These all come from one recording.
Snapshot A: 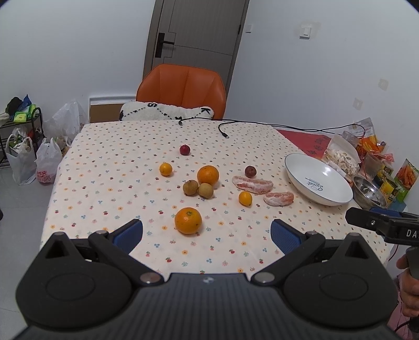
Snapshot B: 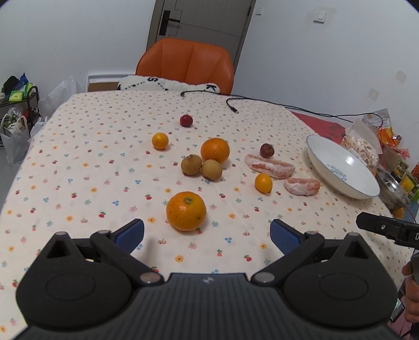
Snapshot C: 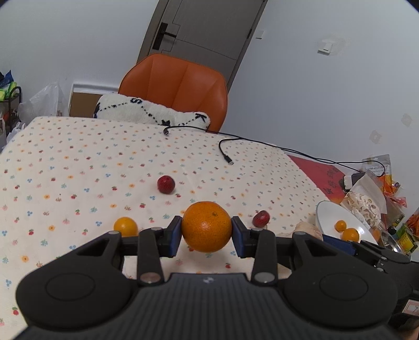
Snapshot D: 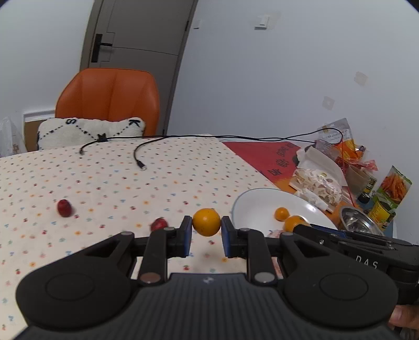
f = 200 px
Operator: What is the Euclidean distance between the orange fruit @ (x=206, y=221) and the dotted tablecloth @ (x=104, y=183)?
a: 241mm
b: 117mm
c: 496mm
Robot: a
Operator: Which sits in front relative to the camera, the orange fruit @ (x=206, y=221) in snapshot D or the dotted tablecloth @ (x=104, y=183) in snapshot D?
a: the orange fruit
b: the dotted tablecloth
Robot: a
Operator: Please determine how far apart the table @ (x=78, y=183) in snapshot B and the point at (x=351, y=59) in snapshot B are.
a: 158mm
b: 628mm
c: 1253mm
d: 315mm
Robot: c
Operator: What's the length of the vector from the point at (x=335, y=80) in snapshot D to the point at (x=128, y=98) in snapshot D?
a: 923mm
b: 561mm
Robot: a
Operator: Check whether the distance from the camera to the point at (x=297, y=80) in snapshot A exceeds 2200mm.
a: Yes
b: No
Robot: b
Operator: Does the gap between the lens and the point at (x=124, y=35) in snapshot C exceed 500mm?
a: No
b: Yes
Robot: b
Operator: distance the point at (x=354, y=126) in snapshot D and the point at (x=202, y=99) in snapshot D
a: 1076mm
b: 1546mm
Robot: a
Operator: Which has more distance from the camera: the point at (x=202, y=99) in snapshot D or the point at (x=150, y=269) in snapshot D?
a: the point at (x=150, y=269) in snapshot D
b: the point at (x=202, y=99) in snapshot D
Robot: b
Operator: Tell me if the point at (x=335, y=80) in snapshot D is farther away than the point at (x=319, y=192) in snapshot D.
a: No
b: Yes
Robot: b
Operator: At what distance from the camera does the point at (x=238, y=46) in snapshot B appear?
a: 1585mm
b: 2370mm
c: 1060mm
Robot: a
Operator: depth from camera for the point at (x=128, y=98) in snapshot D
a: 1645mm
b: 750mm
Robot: b
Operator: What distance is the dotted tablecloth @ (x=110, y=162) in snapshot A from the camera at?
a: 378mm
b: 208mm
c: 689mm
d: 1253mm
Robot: a
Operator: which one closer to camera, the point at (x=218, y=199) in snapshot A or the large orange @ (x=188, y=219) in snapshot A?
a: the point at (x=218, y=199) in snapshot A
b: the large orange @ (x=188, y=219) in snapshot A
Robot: b
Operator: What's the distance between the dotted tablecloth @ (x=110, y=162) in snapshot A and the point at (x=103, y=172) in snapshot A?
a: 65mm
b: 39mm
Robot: b
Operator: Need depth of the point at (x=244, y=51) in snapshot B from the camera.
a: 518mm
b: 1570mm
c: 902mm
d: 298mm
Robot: b
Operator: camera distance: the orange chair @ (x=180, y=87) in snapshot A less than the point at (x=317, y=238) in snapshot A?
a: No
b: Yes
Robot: a
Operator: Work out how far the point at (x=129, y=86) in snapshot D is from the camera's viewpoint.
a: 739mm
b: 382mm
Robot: a
